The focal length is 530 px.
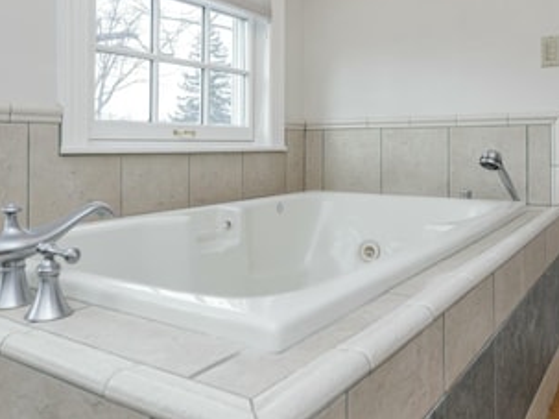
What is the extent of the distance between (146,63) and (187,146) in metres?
0.32

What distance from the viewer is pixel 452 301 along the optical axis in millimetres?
794

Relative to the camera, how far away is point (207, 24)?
6.56 ft

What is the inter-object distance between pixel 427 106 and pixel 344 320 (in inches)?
62.6

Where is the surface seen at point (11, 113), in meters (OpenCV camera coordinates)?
(-0.67, -0.25, 1.35)

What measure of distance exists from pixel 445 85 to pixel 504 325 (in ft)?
3.98

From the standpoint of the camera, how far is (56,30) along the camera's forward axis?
55.7 inches

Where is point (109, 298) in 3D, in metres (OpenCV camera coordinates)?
(-0.24, 0.12, 0.78)

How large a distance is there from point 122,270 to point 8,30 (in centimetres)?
67

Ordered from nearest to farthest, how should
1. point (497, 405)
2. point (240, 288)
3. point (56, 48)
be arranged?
point (497, 405) < point (56, 48) < point (240, 288)

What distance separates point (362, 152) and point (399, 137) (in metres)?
0.18

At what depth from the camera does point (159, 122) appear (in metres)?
1.82

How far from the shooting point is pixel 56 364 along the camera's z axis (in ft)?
2.01

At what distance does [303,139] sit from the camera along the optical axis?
8.03ft

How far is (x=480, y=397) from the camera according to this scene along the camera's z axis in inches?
37.6

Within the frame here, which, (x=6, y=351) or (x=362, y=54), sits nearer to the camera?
(x=6, y=351)

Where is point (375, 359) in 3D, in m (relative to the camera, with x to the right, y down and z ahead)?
(0.11, 0.16, 0.60)

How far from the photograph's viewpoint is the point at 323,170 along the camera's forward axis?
7.85 feet

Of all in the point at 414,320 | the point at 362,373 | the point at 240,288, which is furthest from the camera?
the point at 240,288

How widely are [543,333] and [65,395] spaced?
132 centimetres

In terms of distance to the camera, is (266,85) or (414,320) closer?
(414,320)

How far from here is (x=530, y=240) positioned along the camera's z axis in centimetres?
129

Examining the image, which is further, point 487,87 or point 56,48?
point 487,87
